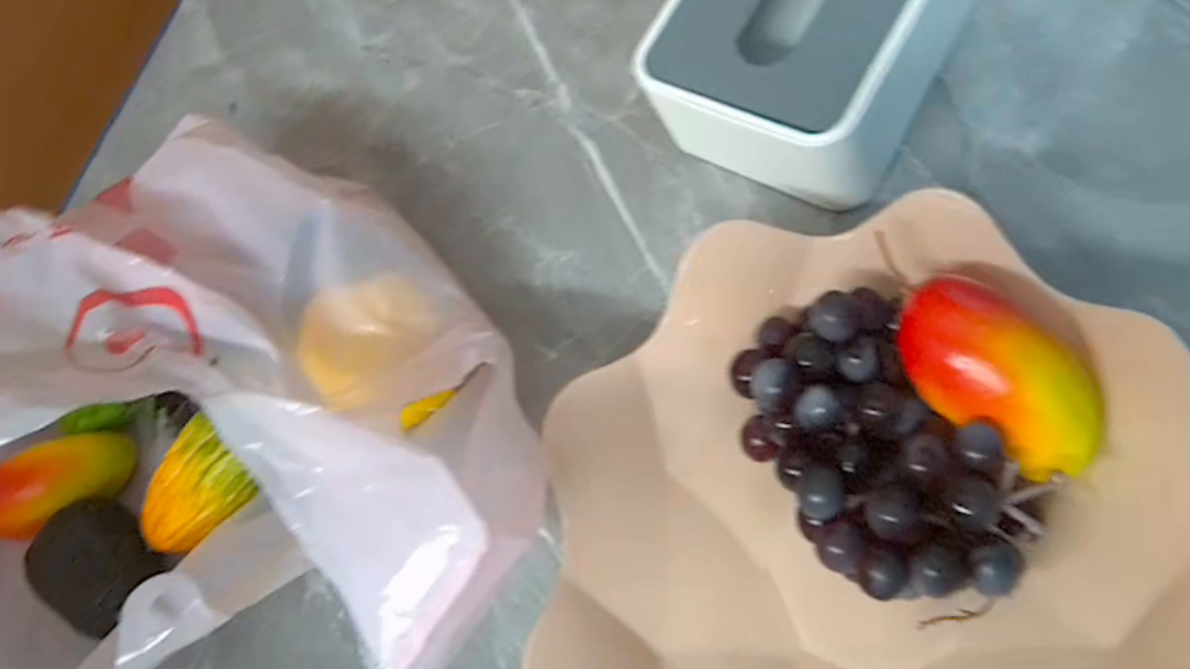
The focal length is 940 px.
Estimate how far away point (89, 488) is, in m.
0.514
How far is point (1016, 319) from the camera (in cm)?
33.7
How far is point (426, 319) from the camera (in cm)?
43.6
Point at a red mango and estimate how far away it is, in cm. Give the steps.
Pixel: (984, 366)
Edge pixels: (966, 422), (1042, 328)
Span in pixels = √((1042 - 966)² + (422 - 328)²) = 121 px
Physical span ≈ 4.1 cm
Depth = focal length · physical span / span in pixels = 940 · 4.1 / 121 = 31.9 cm
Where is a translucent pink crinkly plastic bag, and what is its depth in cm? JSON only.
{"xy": [224, 296], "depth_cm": 43.4}
